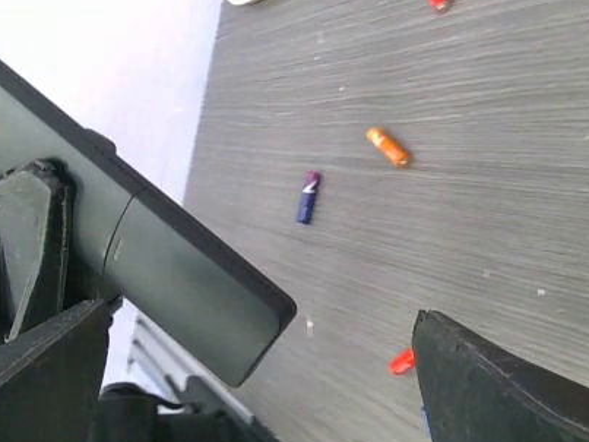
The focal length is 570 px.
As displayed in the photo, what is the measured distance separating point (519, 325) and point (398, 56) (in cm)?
20.8

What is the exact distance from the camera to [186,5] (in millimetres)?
735

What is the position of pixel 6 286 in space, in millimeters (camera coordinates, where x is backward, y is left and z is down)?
(-193, 100, 23)

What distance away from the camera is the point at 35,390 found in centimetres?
10.2

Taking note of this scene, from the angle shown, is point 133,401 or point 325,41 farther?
point 325,41

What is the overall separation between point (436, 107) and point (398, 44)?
2.69 inches

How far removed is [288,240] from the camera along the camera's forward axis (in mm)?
488

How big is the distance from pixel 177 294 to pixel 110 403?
32.2 cm

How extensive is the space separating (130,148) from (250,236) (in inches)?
10.56

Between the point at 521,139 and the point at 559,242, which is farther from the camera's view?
the point at 521,139

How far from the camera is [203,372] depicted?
586mm

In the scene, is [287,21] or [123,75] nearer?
[287,21]

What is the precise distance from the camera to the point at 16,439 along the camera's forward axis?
94 millimetres

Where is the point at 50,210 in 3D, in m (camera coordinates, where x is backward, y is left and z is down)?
(-0.164, 0.071, -0.003)

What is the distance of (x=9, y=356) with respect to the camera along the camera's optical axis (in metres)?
0.101

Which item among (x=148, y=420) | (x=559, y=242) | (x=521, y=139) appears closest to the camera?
(x=559, y=242)

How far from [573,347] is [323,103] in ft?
0.929

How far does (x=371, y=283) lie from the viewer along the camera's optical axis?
392 millimetres

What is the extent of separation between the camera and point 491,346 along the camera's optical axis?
11.5 cm

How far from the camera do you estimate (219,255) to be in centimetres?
15.7

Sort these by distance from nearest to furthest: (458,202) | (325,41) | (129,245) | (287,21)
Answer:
(129,245), (458,202), (325,41), (287,21)

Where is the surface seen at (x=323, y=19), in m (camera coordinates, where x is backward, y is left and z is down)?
(-0.499, -0.024, -0.171)

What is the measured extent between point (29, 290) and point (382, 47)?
0.324 metres
